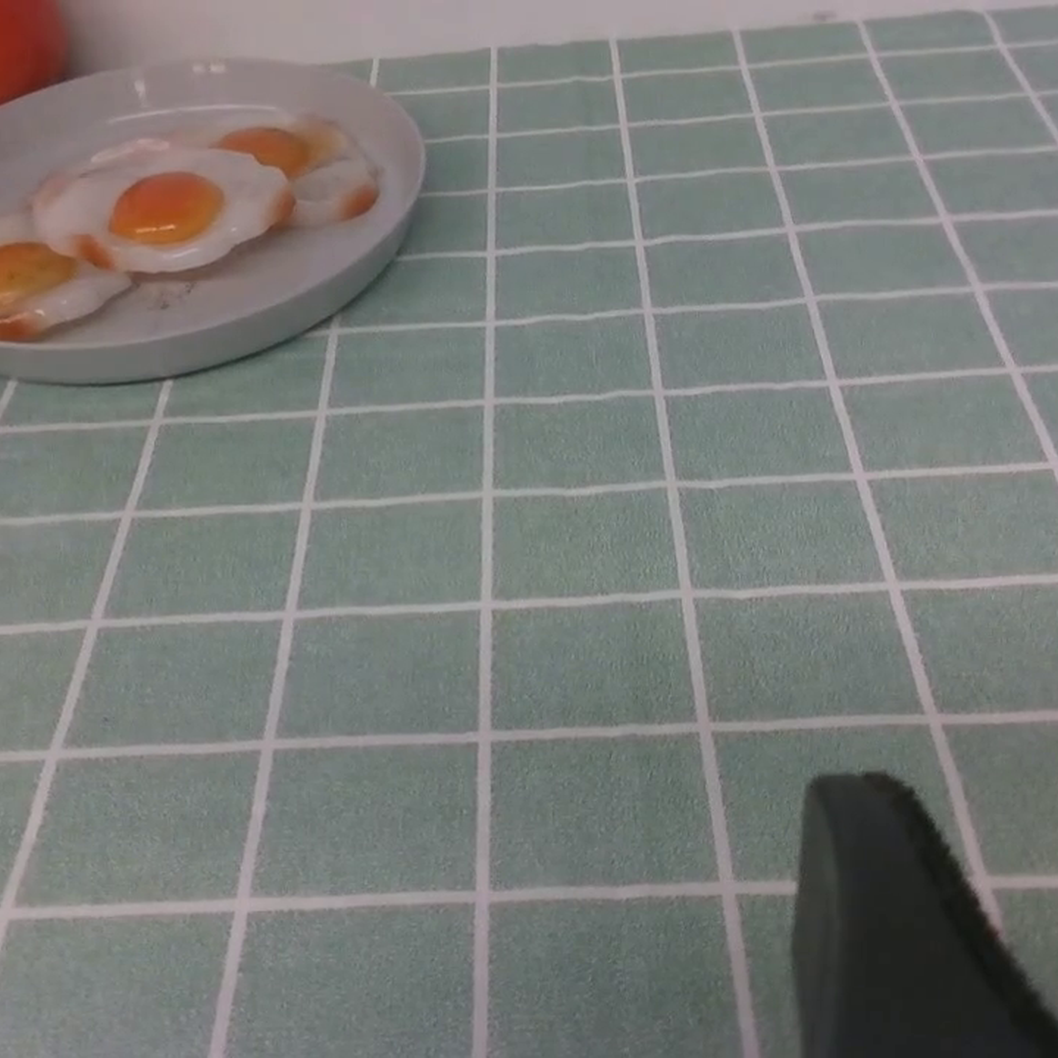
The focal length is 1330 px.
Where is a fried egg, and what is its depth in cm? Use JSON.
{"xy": [146, 210], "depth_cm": 43.0}
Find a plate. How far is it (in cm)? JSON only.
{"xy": [185, 325], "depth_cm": 40.9}
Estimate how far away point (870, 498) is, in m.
0.328
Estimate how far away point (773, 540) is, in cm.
32.1
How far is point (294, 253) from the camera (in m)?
0.430
